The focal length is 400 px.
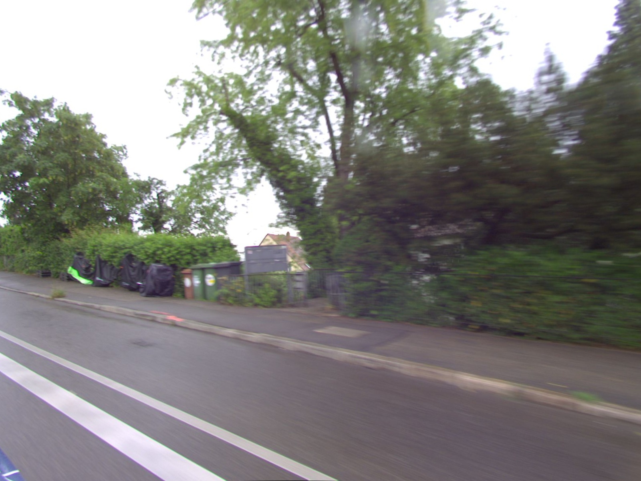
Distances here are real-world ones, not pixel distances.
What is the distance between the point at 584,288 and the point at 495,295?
119 centimetres

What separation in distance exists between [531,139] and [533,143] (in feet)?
2.68

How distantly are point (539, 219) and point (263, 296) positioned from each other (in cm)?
635

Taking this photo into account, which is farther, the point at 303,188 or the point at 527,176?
the point at 303,188

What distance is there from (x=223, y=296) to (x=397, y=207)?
4.95 meters

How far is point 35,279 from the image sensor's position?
17140mm

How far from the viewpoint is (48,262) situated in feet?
56.3

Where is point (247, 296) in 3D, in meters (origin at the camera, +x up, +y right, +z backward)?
(-1.32, -1.80, -9.71)

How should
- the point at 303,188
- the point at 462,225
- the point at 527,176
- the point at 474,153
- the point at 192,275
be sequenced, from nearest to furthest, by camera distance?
the point at 527,176 < the point at 474,153 < the point at 462,225 < the point at 192,275 < the point at 303,188

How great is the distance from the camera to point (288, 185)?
13.2m

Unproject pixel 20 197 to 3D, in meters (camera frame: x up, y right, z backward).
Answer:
(1.88, -13.56, -17.19)

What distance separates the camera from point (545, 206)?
5.76 m

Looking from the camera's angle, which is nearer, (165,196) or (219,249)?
(219,249)

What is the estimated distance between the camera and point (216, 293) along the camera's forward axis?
10539mm

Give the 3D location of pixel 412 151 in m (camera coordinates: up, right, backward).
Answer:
(1.42, 1.49, -6.66)

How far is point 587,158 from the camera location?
6.01 metres

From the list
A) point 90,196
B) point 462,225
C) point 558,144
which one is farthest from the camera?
point 90,196

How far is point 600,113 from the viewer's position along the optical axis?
4.78m

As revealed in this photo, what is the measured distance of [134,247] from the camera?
12.6m

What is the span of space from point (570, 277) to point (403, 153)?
3.23 meters

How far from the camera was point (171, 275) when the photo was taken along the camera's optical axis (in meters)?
11.4

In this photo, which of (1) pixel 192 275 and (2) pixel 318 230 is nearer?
(1) pixel 192 275

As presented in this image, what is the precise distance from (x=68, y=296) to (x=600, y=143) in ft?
43.0
